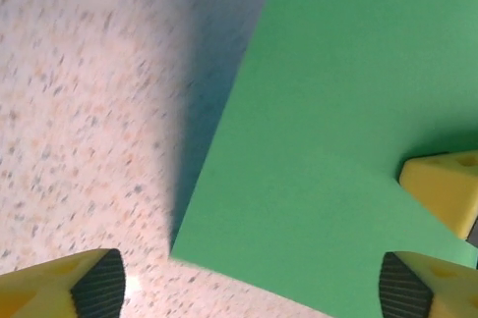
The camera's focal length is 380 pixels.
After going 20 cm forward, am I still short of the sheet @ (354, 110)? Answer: No
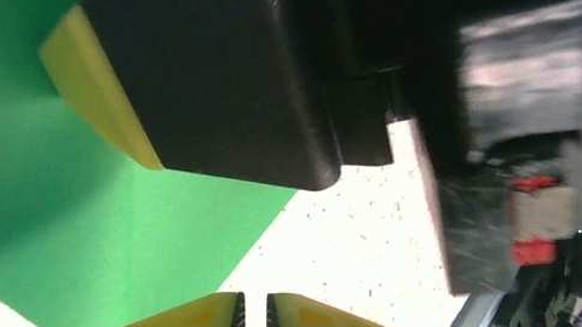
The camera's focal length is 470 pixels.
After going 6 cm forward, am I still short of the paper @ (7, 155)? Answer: No
